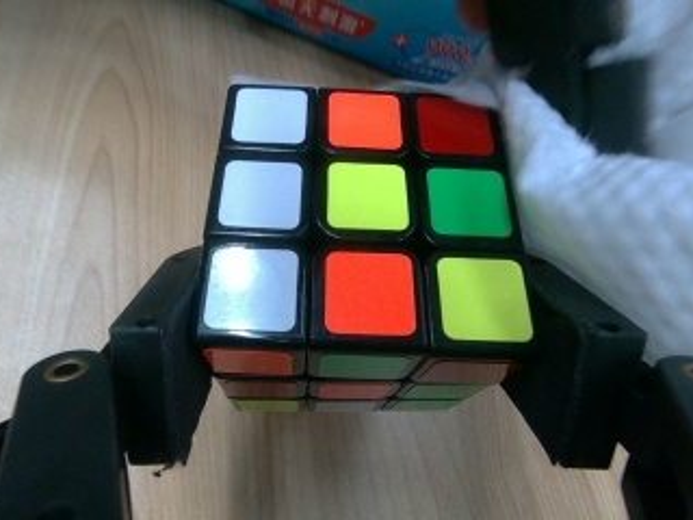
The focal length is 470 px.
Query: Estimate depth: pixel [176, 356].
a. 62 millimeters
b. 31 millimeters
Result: a.
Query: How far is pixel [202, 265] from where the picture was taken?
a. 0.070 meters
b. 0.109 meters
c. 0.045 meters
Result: a.
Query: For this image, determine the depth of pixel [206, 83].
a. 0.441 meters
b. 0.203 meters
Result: b.
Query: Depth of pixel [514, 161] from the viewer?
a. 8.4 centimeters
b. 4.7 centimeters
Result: a.
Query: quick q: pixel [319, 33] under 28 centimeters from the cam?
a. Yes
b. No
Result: a.
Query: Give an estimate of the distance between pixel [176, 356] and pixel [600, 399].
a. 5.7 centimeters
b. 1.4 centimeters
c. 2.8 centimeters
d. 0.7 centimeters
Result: a.
